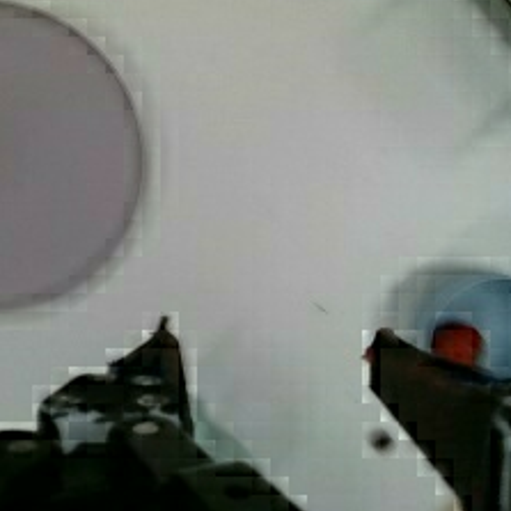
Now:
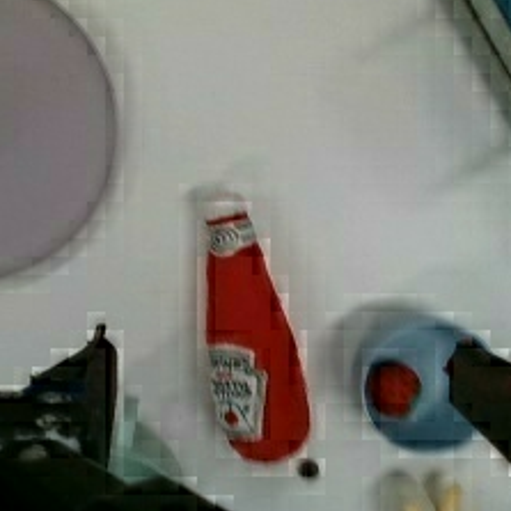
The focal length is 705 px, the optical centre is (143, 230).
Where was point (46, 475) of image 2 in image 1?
on the gripper
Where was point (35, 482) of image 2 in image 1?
on the gripper
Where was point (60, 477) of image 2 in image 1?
on the gripper
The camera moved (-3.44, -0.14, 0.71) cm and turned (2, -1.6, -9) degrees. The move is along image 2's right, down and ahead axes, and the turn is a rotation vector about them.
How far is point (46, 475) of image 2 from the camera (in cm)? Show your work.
In image 1: it moves with the camera, so can't triangulate
Estimated depth ≈ 9.7 cm
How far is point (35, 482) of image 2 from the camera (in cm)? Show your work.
In image 1: it moves with the camera, so can't triangulate
Estimated depth ≈ 9.5 cm
